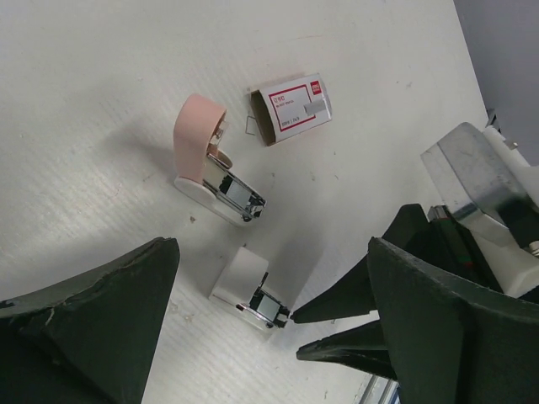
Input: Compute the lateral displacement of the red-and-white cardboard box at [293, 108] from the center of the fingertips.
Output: Right: 0.016 m.
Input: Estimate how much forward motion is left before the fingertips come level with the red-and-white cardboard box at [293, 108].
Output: 0.128 m.
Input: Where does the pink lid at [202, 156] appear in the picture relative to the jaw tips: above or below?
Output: Above.
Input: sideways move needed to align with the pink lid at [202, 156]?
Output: Left: 0.030 m.
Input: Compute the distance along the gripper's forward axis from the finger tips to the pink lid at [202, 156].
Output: 0.028 m.
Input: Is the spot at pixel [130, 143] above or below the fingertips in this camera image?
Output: Above.
